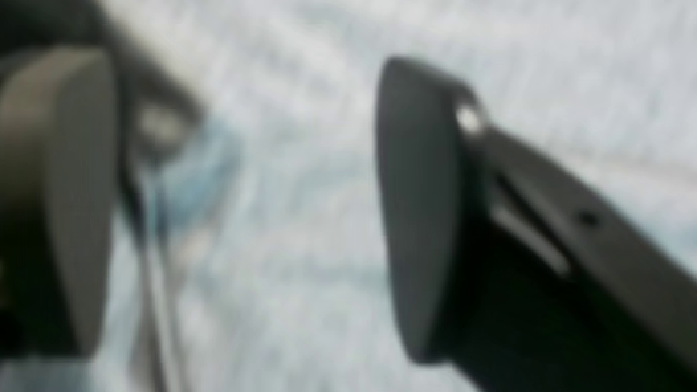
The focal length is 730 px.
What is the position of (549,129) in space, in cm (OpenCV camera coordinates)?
(5.3, -1.8, 20.5)

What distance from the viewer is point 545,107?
0.676ft

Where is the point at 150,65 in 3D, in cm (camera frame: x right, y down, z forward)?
(-4.1, -2.7, 14.3)

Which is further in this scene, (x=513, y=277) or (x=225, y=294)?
(x=225, y=294)

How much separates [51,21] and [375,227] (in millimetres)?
83

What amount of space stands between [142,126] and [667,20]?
169 millimetres

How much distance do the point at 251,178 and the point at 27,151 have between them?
7.5 centimetres

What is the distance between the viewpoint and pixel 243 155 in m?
0.151

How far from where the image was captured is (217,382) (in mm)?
139

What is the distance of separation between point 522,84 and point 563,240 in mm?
134

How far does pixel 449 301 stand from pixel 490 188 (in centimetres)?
1.5

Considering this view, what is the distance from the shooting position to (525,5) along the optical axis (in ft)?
0.699

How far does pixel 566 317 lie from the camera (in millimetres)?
77

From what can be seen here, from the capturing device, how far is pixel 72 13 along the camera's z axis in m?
0.139

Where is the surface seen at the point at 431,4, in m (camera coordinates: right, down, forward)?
(0.022, -0.052, 0.199)

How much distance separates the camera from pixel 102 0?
14.3 cm

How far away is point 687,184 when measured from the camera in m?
0.218

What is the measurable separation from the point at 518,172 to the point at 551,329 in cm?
1.9

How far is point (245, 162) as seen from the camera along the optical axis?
15.0 cm
